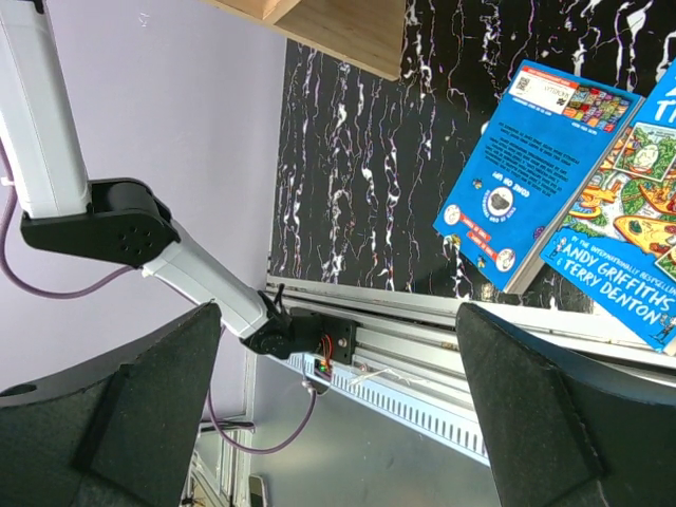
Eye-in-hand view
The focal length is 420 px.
Input: Along the gripper's pointing direction, how far is the fingertip plane from the blue book at x=555, y=126? Use a full sentence.
Output: Along the tool axis, the blue book at x=555, y=126 sits beyond the tool tip by 25.5 cm.
Input: Relative to the gripper, is the blue book at x=555, y=126 on the left? (Y/N)
Output: N
